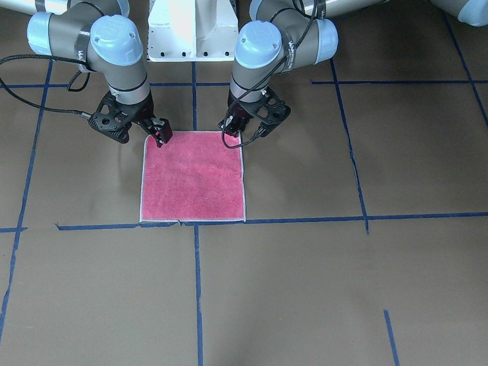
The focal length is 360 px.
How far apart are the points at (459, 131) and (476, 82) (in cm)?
19.2
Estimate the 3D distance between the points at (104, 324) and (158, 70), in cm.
66.1
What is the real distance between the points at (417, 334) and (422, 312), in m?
0.05
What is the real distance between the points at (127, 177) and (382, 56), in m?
0.81
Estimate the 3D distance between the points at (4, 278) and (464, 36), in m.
1.42
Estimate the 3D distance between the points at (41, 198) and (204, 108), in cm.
45.6
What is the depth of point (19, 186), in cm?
85.1
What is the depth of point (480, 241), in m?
0.84
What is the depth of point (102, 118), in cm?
68.3
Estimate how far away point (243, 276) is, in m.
0.79
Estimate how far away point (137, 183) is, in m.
0.87
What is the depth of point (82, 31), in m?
0.59
